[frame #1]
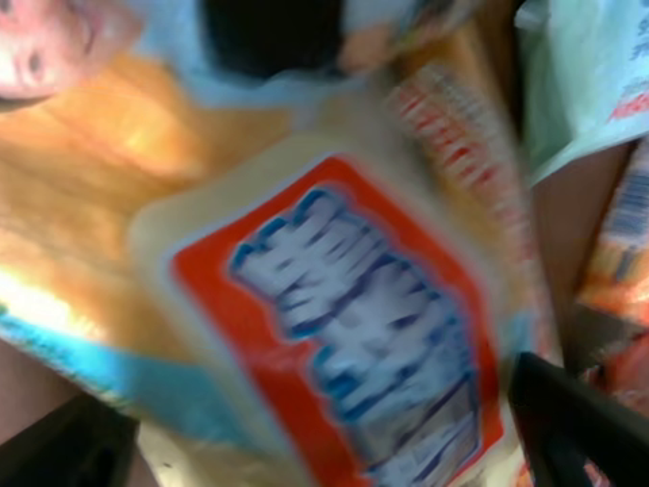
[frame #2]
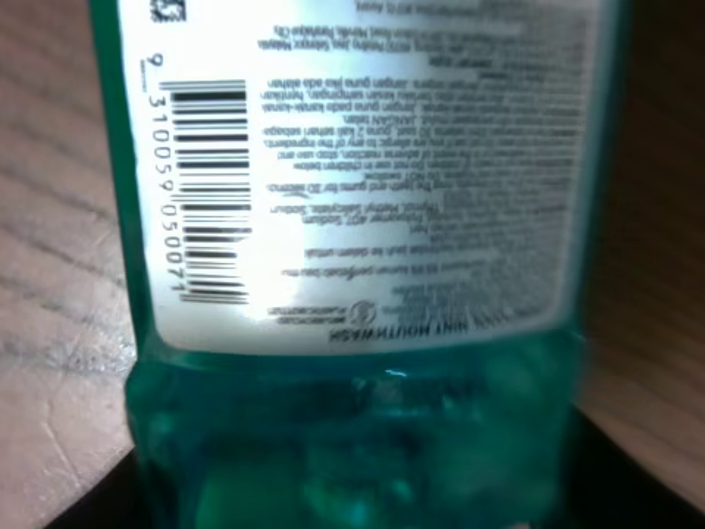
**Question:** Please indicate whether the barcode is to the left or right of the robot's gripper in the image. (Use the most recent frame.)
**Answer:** left

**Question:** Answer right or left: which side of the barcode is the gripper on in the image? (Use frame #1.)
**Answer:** left

